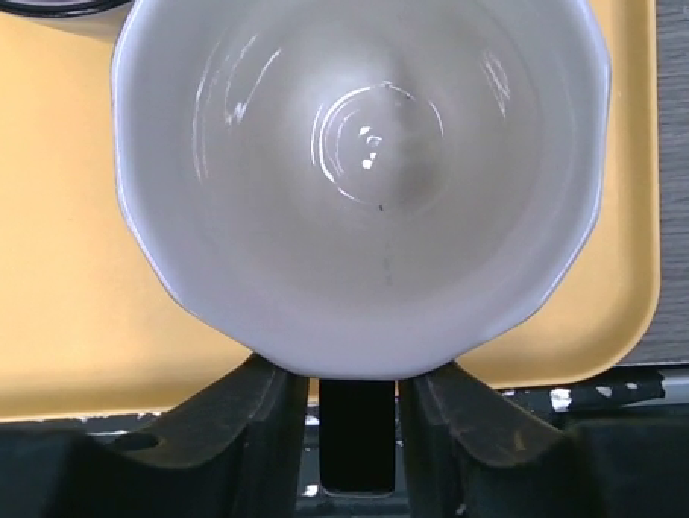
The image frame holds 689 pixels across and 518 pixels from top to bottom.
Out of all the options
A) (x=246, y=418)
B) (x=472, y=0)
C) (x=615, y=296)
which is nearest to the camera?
(x=246, y=418)

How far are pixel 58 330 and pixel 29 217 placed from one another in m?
0.043

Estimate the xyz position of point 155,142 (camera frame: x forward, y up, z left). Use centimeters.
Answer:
(10.5, 2.0, 3.3)

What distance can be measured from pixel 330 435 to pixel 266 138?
0.203ft

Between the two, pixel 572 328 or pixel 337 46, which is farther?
pixel 572 328

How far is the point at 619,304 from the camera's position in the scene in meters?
0.206

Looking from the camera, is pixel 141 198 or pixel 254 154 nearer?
pixel 141 198

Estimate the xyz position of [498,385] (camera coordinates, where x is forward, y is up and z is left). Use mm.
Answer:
(211, -45, -55)

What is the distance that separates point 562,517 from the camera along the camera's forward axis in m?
0.037

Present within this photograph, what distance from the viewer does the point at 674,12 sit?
0.634ft

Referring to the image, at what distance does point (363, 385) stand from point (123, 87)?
0.069 meters

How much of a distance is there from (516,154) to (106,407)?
0.184m

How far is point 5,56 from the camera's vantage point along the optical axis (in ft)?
0.697

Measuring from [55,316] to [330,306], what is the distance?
155 millimetres

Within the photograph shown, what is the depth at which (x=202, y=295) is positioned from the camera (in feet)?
0.345

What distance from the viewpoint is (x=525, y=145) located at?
0.367ft

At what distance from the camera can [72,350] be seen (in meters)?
0.228

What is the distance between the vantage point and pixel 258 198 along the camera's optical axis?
12.4 cm

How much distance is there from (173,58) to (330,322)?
0.055 m

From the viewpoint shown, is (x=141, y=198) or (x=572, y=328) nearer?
(x=141, y=198)

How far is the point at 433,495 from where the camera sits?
0.247 feet

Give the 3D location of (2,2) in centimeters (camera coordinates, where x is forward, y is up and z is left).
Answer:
(12.8, 5.4, 7.3)

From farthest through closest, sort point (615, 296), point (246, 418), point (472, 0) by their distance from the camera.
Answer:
point (615, 296) > point (472, 0) > point (246, 418)
